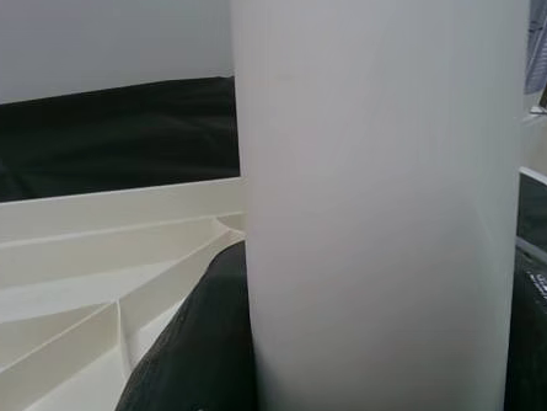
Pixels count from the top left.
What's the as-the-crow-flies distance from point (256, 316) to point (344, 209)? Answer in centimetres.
1.9cm
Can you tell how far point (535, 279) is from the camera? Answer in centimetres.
7.1cm
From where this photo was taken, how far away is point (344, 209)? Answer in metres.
0.056m
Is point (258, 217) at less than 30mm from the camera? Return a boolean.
false
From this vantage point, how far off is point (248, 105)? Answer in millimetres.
62mm
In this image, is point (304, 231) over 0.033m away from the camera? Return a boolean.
true
